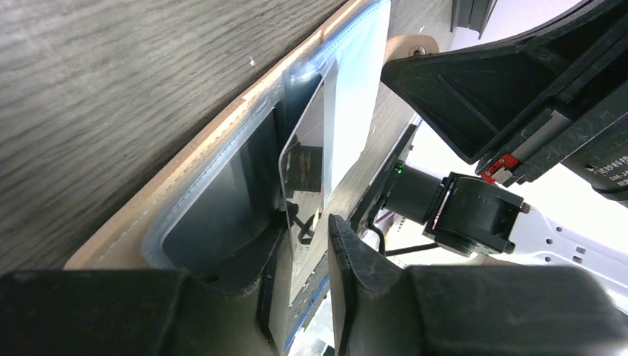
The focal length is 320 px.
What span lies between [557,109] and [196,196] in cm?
16.0

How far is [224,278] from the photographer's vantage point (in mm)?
75

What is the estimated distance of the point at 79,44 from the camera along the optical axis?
5.1 cm

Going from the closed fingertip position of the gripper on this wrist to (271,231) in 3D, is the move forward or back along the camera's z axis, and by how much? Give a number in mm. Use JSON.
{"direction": "back", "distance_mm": 34}

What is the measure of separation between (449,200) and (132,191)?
355 mm

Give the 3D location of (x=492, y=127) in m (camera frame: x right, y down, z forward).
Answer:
(0.098, -0.028, 0.174)

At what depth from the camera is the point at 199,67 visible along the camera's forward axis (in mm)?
75

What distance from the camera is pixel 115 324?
0.101ft

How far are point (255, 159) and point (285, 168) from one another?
0.045 ft

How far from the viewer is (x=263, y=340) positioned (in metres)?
0.071

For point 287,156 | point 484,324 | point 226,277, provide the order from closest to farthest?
point 484,324 < point 226,277 < point 287,156

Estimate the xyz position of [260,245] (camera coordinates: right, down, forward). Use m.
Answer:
(-0.017, 0.021, 0.101)

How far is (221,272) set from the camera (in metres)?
0.080

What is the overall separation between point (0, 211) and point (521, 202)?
401mm

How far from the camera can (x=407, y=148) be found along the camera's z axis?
1.478 feet

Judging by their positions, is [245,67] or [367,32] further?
[367,32]

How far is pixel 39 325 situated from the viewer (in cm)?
3.1

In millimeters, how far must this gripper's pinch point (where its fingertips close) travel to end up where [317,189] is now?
14

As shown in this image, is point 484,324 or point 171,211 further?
point 171,211

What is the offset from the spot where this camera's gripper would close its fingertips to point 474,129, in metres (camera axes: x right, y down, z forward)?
(0.096, -0.047, 0.035)

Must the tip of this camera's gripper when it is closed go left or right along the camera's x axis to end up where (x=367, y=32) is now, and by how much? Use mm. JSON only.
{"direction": "right", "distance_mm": 26}

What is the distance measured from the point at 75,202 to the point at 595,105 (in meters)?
0.188

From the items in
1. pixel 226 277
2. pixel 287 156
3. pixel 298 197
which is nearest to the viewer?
pixel 226 277

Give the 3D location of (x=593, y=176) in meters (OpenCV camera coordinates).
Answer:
(0.141, -0.001, 0.160)

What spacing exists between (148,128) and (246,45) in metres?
0.035

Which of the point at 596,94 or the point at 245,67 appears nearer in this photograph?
the point at 245,67

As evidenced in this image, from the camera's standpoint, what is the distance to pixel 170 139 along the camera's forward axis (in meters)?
0.076
